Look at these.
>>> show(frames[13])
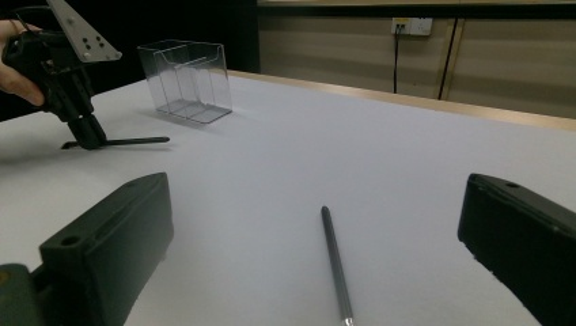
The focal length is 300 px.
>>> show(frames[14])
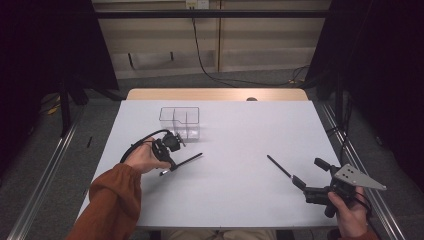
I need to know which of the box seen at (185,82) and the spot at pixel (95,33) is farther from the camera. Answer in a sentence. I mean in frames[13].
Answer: The box seen at (185,82) is farther.
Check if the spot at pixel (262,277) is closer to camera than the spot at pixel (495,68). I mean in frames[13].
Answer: yes
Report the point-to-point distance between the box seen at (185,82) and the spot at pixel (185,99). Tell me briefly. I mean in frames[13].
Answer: Roughly 2.9 centimeters in a straight line.
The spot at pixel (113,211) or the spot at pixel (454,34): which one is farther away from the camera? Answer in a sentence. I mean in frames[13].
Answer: That would be the spot at pixel (454,34).
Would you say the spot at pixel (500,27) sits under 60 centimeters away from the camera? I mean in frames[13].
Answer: no
